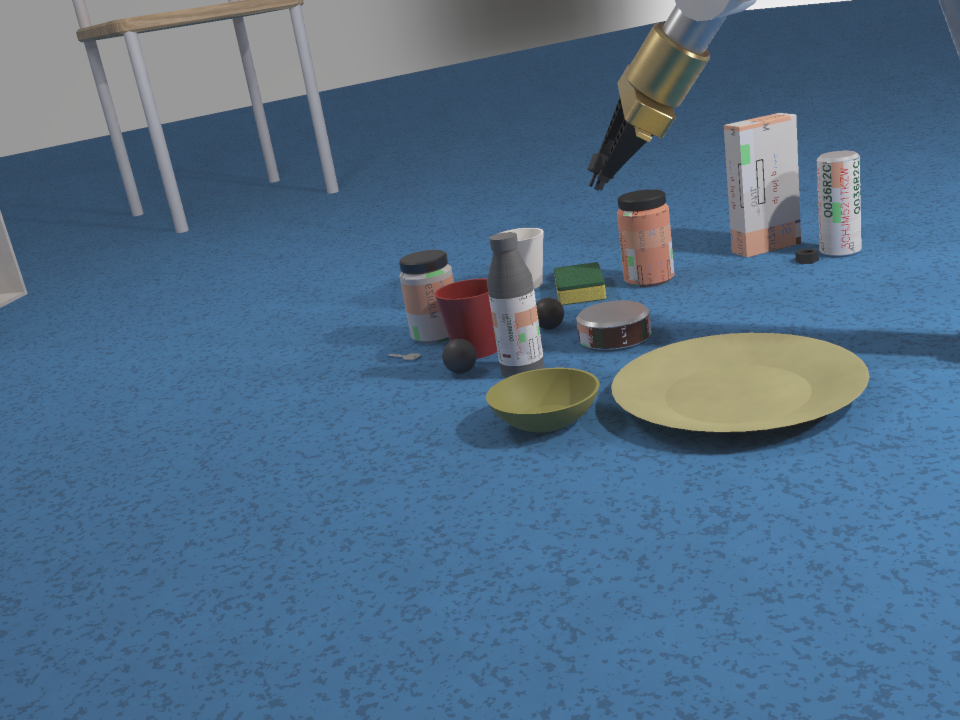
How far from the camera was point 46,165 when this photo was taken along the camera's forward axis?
4.067 m

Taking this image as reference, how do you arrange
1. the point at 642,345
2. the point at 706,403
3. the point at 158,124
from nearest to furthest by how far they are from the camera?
the point at 706,403 < the point at 642,345 < the point at 158,124

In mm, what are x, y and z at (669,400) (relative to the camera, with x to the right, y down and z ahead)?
(186, 40, 972)

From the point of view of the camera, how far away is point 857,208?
4.271ft

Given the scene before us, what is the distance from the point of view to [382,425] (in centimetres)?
103.3

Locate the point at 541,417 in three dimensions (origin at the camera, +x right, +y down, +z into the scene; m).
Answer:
(0.057, 0.054, 0.921)

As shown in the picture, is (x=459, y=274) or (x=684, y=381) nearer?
(x=684, y=381)

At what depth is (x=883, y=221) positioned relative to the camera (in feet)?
4.766

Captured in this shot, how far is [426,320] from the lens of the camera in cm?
123.5

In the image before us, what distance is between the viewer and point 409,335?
1296 millimetres

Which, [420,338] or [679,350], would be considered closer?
[679,350]

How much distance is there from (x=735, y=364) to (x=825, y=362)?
3.60 inches

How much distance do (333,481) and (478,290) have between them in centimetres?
36.9

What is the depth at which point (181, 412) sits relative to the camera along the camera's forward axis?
115.9 centimetres

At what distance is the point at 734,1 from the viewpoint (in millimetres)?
1047

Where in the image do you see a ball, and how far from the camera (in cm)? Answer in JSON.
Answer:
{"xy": [459, 356], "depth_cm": 111.5}

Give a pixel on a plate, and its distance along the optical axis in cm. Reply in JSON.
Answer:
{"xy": [740, 382], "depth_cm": 98.7}

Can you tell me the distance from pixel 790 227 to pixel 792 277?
149mm

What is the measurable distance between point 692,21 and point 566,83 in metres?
2.969
